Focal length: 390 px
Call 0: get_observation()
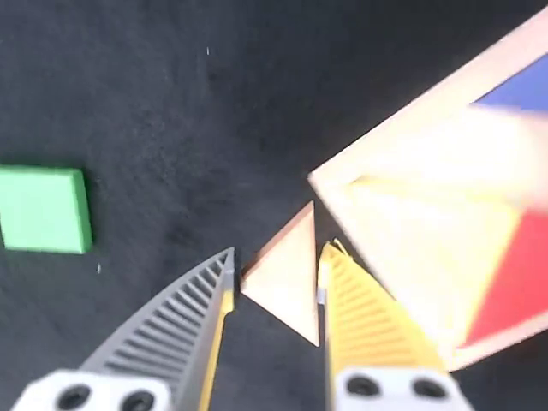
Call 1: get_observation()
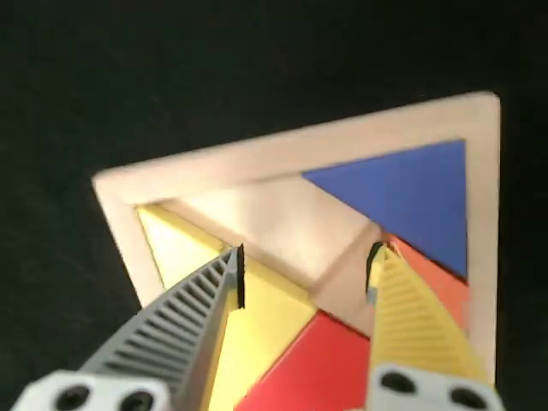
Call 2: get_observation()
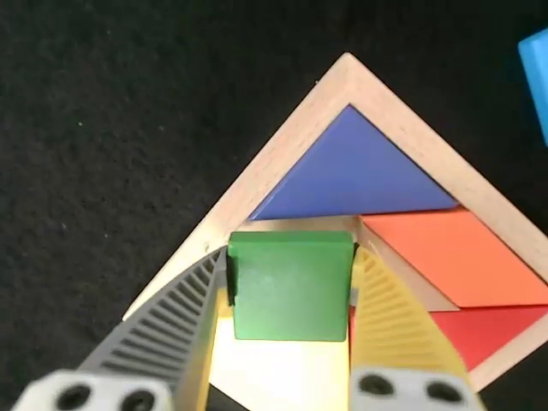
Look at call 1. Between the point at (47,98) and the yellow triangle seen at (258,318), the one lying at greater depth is the yellow triangle seen at (258,318).
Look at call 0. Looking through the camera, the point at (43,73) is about 14.3 centimeters away.
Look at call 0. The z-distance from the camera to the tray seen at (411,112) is 14.5 centimeters.
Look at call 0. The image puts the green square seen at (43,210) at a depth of 15.7 centimeters.
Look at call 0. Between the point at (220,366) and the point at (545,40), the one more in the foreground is the point at (545,40).
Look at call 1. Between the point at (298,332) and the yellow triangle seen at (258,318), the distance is 1.6 centimeters.
